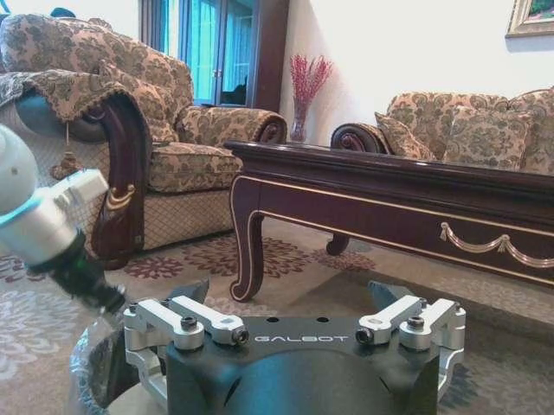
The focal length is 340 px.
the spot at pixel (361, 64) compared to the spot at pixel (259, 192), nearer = The spot at pixel (259, 192).
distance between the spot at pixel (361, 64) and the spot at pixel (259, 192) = 2.35 meters.
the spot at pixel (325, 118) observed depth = 3.11 meters.
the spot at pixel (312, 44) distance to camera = 3.11 meters.
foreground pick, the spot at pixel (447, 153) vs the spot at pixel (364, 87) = The spot at pixel (447, 153).
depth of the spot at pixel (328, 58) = 3.03 meters.
